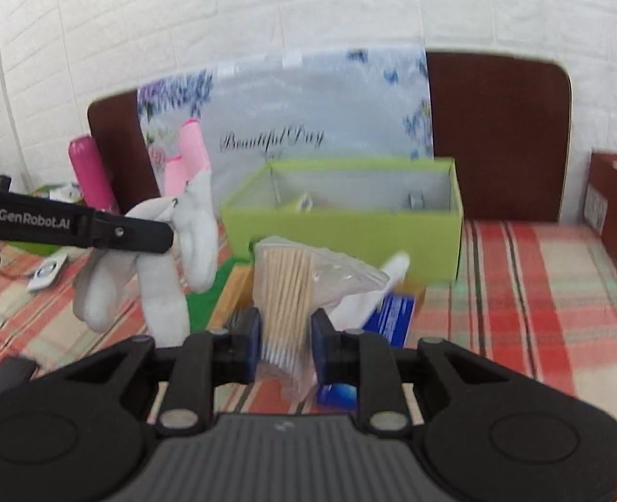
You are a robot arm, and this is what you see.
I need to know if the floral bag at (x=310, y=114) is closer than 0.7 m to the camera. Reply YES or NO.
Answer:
YES.
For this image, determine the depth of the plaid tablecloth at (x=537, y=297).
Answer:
~0.333 m.
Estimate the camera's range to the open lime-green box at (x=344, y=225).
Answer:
~0.374 m.
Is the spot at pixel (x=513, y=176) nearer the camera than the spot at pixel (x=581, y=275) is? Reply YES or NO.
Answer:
NO.
